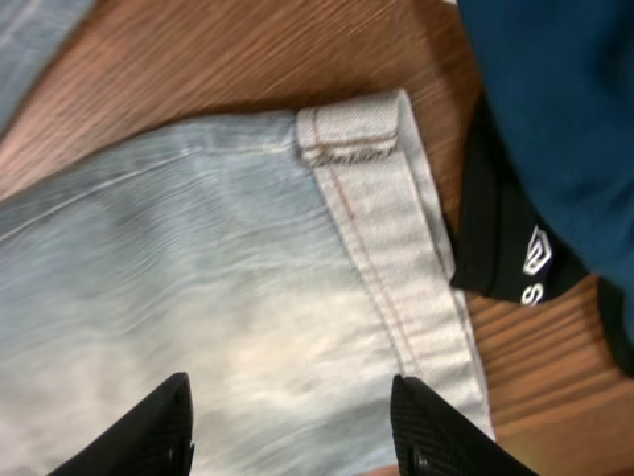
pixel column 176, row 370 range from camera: 8.6 inches.
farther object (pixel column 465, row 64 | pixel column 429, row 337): Pixel column 429, row 337.
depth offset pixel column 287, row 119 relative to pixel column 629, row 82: 1.2 inches.
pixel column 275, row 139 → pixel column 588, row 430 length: 9.0 inches.
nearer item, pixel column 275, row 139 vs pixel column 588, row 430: Pixel column 275, row 139.
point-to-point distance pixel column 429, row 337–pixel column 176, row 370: 5.1 inches.
